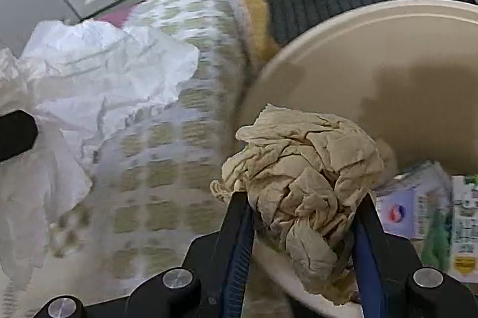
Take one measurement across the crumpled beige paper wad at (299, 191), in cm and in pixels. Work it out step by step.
Real size ≈ 4.5 cm
Edge pixels: (281, 253), (322, 113)
Size in pixels = √((322 - 281)² + (253 - 113)²) = 146 px
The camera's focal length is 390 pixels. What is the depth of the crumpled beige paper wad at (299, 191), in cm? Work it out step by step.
Depth = focal length × real size / size in pixels = 390 × 4.5 / 146 = 12.0 cm
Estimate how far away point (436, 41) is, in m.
0.34
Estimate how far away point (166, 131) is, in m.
0.22
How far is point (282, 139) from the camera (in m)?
0.12
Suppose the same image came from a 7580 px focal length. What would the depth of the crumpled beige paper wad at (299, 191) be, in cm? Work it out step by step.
Depth = focal length × real size / size in pixels = 7580 × 4.5 / 146 = 233.6 cm
